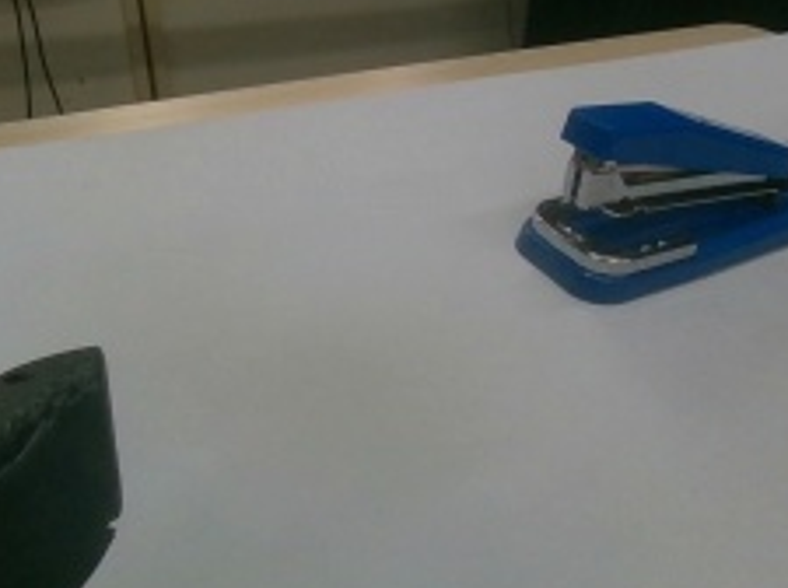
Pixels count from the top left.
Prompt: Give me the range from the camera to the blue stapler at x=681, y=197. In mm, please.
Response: 295 mm, roughly.

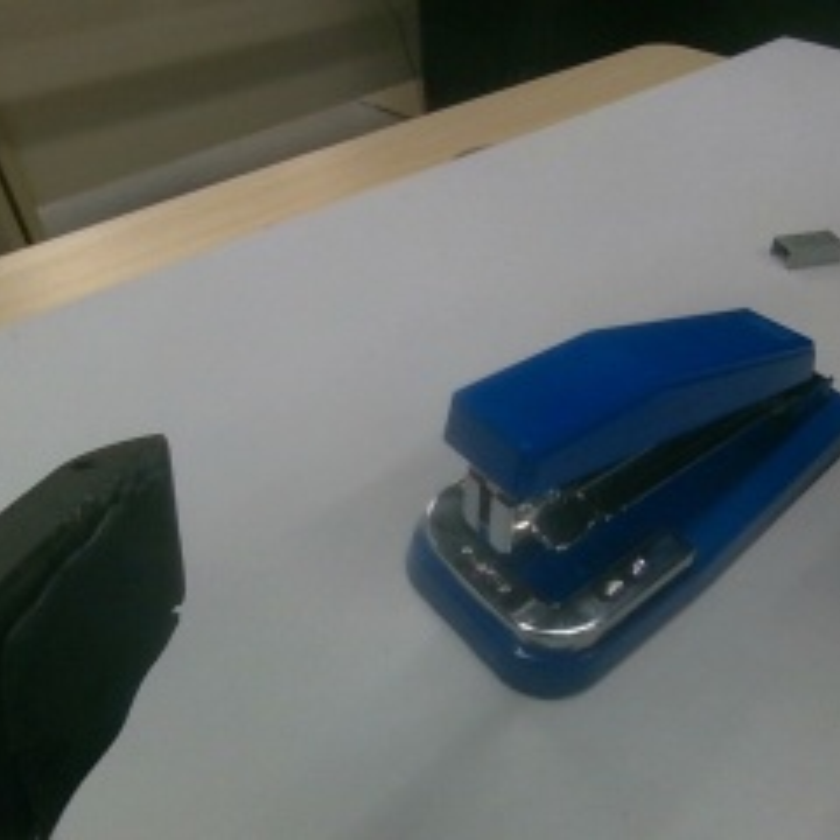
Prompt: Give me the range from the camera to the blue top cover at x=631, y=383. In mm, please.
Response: 157 mm, roughly.

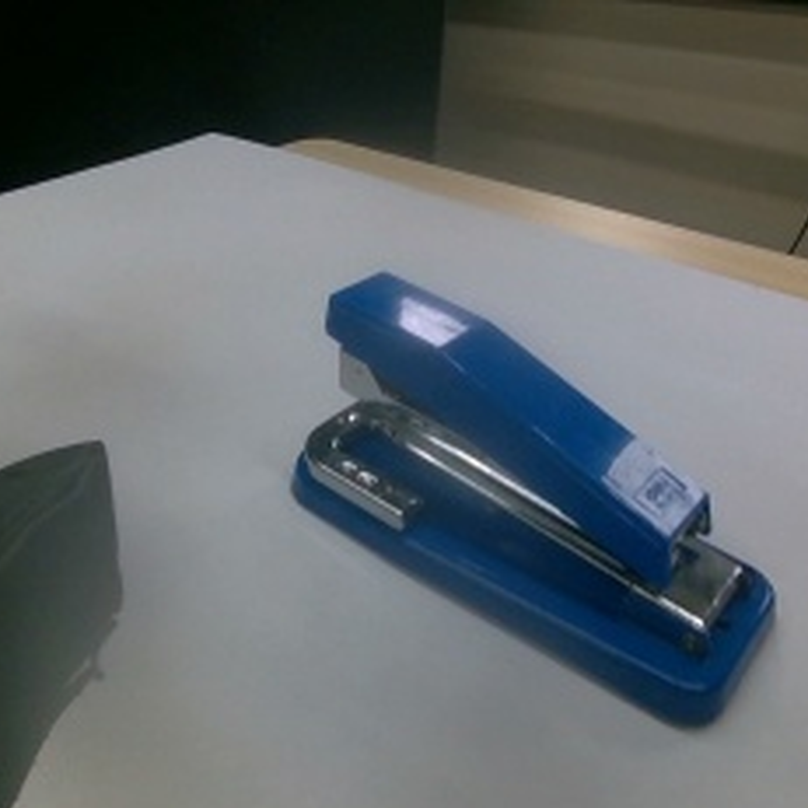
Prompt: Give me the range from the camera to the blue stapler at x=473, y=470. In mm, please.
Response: 201 mm, roughly.

